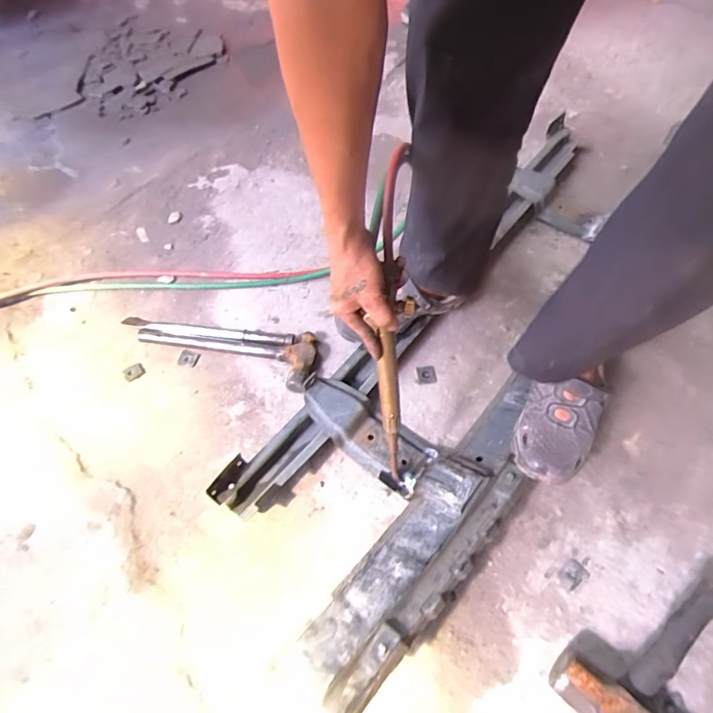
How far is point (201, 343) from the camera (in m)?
0.863
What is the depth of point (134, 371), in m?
0.886
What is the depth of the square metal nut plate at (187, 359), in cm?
89.8
